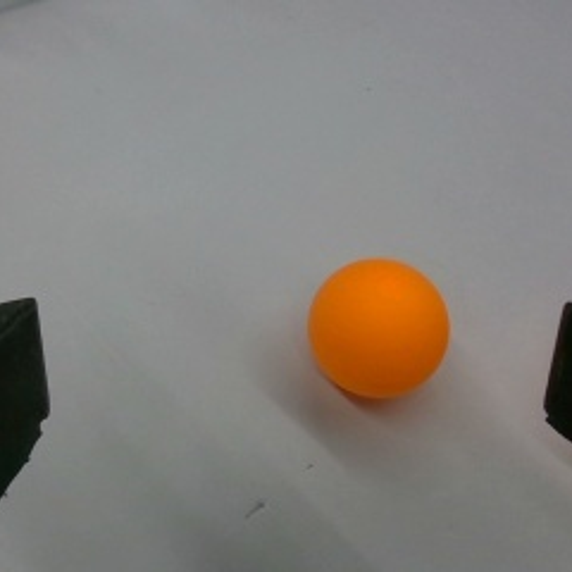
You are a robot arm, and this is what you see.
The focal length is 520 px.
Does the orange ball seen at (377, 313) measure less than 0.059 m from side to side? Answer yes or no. yes
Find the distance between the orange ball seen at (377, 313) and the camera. about 0.14 m
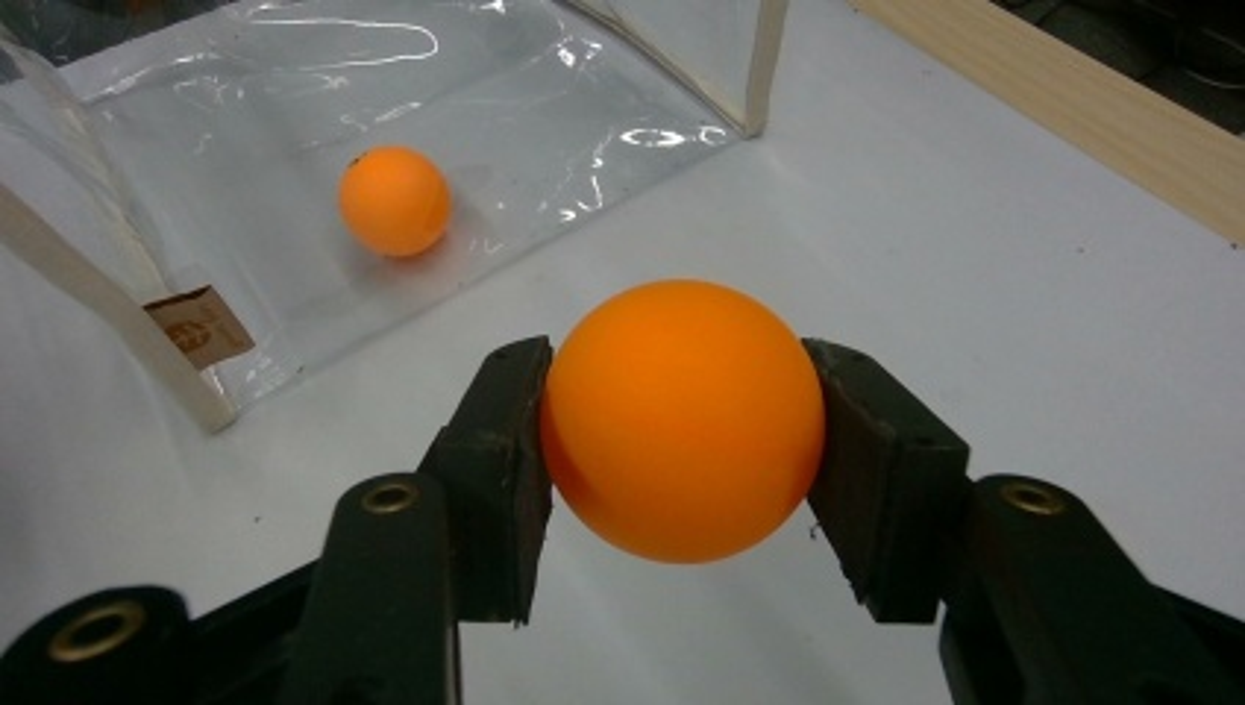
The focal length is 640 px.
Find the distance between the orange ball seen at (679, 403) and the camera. about 0.07 m
